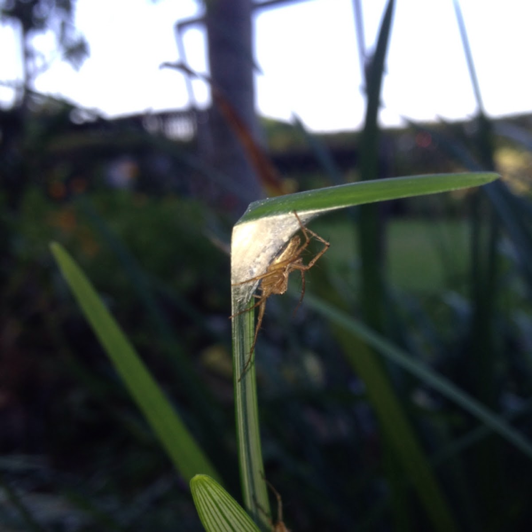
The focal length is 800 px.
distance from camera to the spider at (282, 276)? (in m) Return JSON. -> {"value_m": 0.129}
